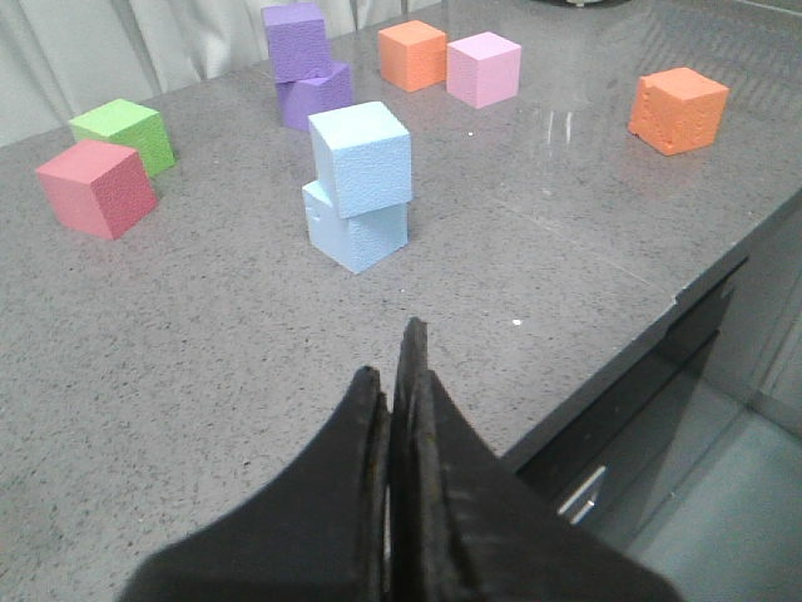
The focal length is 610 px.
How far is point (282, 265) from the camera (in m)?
0.52
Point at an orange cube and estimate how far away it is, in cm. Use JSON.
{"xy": [678, 107], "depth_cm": 59.3}
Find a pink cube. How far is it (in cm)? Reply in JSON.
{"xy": [95, 184], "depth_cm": 51.7}
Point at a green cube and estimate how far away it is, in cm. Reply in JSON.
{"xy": [120, 122], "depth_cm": 59.4}
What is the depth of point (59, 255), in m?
0.54
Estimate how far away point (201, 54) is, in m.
0.80
